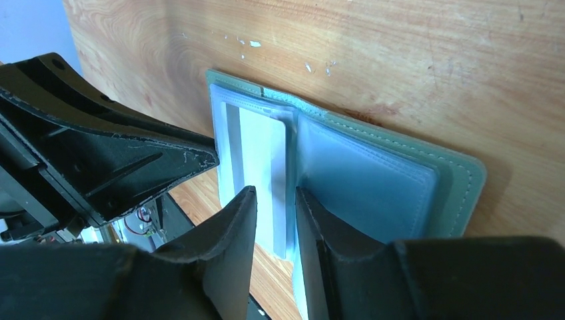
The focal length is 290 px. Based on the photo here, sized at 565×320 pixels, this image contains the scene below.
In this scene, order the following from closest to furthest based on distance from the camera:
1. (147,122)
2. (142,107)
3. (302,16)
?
(302,16), (147,122), (142,107)

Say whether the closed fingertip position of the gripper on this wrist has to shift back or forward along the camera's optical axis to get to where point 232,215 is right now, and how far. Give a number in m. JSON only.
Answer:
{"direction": "back", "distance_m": 0.050}

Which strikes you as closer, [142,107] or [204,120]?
[204,120]

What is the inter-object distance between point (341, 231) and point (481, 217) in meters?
0.046

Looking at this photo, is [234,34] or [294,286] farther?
[294,286]

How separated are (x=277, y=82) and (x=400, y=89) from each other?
63 millimetres

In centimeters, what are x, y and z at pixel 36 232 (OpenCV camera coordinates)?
(-14.8, 4.5, 17.3)

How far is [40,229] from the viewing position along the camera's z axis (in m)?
0.171

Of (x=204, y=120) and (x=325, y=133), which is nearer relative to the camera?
(x=325, y=133)

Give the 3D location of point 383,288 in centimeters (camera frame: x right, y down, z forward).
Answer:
(1.4, 1.8, 3.9)

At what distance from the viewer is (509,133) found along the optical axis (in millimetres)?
78

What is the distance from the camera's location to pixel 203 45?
184 mm

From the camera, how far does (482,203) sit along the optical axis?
88 mm

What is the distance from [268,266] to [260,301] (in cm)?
5.2

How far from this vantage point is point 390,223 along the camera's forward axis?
4.20 inches

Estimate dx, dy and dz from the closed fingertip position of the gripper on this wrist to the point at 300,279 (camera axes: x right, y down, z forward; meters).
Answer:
(0.018, 0.056, 0.024)

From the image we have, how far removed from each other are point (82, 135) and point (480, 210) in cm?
19.6

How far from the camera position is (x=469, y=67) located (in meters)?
0.080

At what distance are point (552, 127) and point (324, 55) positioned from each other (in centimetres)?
7.5

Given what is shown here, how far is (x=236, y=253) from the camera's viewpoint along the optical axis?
8.2 centimetres

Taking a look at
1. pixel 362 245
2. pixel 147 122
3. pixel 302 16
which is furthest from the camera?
pixel 147 122

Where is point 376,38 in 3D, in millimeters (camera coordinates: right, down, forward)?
(33, -41, 98)

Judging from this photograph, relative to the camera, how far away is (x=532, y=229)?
0.266 feet

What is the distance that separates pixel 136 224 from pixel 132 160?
324mm

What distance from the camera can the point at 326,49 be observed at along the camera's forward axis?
11.5 centimetres

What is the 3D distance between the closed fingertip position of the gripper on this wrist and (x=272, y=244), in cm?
3.9

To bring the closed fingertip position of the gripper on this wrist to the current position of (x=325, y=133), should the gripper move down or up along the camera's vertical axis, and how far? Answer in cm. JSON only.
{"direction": "up", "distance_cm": 2.9}
